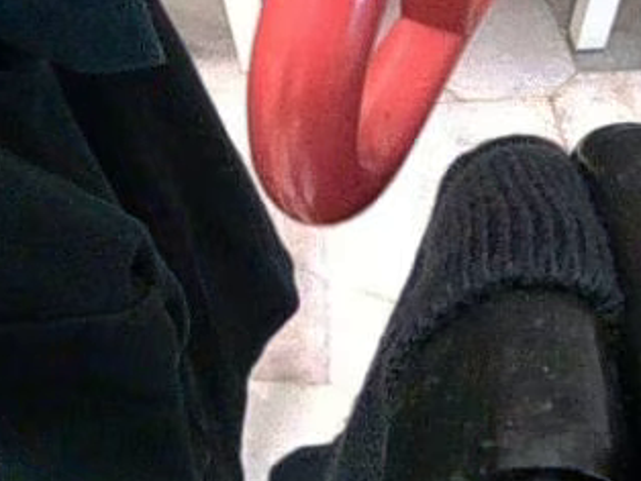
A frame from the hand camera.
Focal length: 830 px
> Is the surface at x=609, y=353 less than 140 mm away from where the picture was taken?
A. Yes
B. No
A.
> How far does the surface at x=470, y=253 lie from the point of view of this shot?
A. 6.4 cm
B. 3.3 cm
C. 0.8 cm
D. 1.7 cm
A.
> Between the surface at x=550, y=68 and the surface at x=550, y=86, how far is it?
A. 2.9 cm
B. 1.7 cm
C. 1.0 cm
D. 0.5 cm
A.
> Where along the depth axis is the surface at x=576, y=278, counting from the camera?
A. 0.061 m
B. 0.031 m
A.
